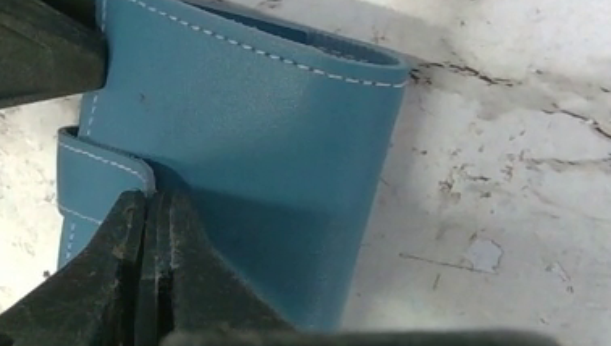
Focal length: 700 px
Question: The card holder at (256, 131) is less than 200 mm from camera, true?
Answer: Yep.

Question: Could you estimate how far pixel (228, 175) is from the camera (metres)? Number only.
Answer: 0.145

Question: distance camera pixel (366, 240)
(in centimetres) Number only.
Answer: 16.0

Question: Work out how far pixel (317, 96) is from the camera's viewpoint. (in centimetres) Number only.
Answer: 13.1

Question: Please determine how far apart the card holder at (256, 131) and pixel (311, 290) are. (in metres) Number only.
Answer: 0.035

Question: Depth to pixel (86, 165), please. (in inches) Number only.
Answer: 6.2

